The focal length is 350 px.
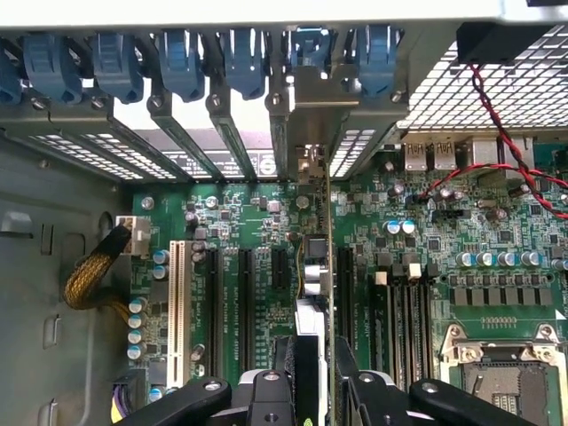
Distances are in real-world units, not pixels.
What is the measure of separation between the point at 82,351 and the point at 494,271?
0.807ft

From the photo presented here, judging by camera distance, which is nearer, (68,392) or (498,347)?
(68,392)

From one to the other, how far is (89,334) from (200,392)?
0.409ft

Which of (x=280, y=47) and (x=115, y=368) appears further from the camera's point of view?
(x=115, y=368)

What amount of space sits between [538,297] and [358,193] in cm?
12.7

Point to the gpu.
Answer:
(312,267)

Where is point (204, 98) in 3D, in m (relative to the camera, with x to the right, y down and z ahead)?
(-0.027, -0.041, 0.120)

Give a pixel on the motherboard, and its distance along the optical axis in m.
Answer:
(249, 221), 0.226 m

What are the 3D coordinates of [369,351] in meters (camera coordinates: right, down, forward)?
(0.054, 0.083, 0.216)

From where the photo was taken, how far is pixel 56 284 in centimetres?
16.5

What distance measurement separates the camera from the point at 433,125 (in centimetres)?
18.7

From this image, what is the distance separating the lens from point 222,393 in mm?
98

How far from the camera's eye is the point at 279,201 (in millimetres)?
227

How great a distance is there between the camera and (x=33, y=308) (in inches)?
5.89

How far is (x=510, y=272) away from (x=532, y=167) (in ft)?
0.223

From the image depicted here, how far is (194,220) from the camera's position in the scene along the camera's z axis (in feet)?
0.730

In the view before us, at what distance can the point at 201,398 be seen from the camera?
9.5cm

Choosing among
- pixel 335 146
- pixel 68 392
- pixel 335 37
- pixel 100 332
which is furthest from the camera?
pixel 100 332

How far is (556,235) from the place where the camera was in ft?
0.722
